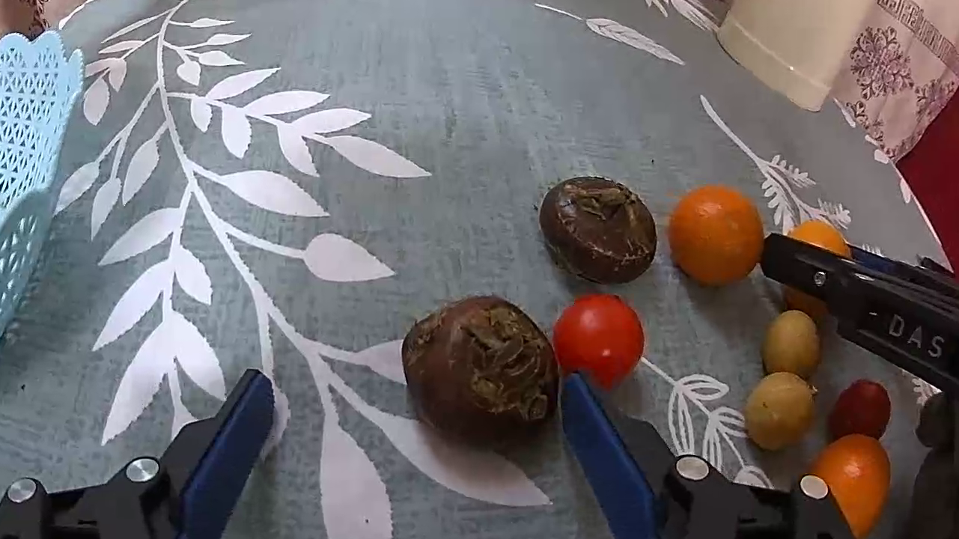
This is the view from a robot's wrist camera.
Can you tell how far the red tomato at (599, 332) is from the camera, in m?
~0.118 m
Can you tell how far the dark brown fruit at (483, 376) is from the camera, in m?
~0.108 m
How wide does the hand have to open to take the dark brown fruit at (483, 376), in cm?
~3.9 cm
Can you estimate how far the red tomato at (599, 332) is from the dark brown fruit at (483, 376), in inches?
~1.4 in
